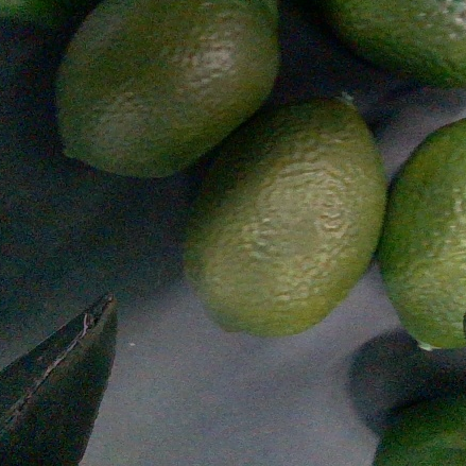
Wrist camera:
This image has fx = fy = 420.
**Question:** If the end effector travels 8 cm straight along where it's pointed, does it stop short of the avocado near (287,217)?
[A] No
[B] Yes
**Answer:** A

